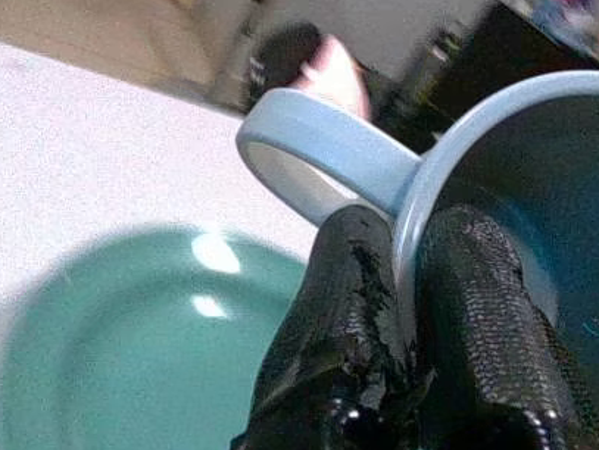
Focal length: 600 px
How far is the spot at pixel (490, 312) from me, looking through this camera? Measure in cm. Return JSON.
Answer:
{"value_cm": 6.7}
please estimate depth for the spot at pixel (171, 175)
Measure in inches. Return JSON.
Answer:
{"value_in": 17.4}
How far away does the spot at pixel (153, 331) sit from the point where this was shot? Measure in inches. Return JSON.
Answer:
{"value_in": 12.2}
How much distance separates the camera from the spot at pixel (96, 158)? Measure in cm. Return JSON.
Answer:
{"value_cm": 41.7}
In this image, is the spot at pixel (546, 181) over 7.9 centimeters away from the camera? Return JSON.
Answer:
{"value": true}
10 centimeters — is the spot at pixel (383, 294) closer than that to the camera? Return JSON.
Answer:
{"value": true}
